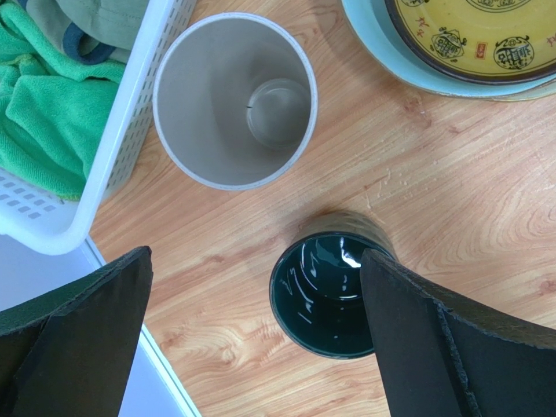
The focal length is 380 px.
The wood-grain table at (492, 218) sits 29.6cm from the camera.
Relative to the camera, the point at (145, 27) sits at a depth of 21.3cm.
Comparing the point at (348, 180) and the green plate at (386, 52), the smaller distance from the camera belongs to the green plate at (386, 52).
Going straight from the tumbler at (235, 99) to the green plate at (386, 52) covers 11.3cm.
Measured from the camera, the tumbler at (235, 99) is 29.1cm away.
